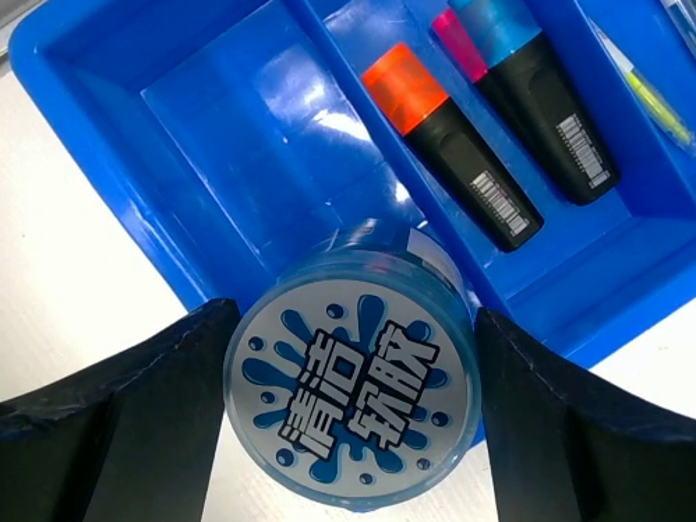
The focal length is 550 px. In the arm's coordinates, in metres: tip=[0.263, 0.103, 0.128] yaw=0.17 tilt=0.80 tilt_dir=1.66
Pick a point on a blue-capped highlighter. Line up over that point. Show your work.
Blue-capped highlighter: pixel (536, 101)
Spot straight below the gripper: (354, 317)
Offset right in the image ~ 0.079 m
Offset up in the image ~ 0.074 m
Image right, in the arm's axes = (cos(yaw), sin(yaw)) = (cos(0.17), sin(0.17)) = (0.986, 0.169)
Image up, in the arm's axes = (-sin(yaw), cos(yaw)) = (-0.169, 0.986)
Move = offset right * image right + offset up * image up = 0.079 * (0.986, 0.169) + 0.074 * (-0.169, 0.986) = (0.065, 0.086) m
Target = tip + move = (0.263, 0.103) + (0.065, 0.086) = (0.328, 0.189) m
Length of the move = sqrt(0.065**2 + 0.086**2) = 0.108 m
Lined up already (within 0.02 m)? 0.108 >= 0.02, so no
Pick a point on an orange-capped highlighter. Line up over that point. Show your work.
Orange-capped highlighter: pixel (421, 110)
Spot straight below the gripper: (354, 317)
Offset right in the image ~ 0.031 m
Offset up in the image ~ 0.071 m
Image right, in the arm's axes = (cos(yaw), sin(yaw)) = (cos(0.17), sin(0.17)) = (0.986, 0.169)
Image up, in the arm's axes = (-sin(yaw), cos(yaw)) = (-0.169, 0.986)
Move = offset right * image right + offset up * image up = 0.031 * (0.986, 0.169) + 0.071 * (-0.169, 0.986) = (0.019, 0.075) m
Target = tip + move = (0.263, 0.103) + (0.019, 0.075) = (0.282, 0.178) m
Length of the move = sqrt(0.019**2 + 0.075**2) = 0.077 m
Lined up already (within 0.02 m)? 0.077 >= 0.02, so no
